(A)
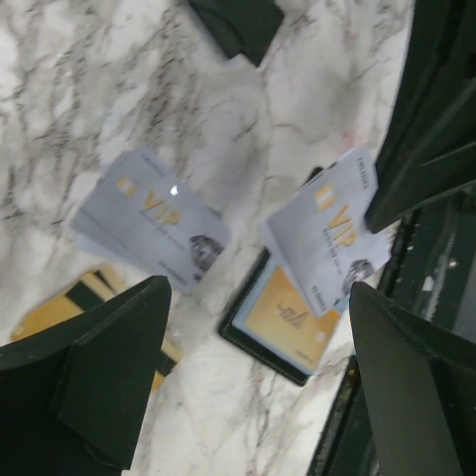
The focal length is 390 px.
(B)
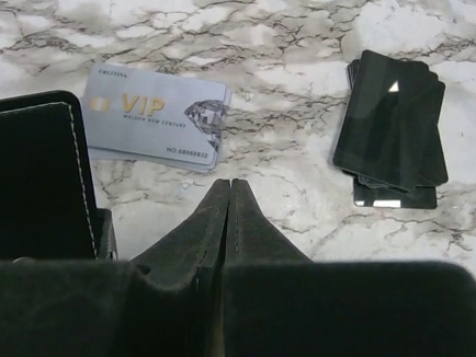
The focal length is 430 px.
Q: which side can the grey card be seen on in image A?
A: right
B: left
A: B
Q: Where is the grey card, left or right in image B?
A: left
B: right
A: A
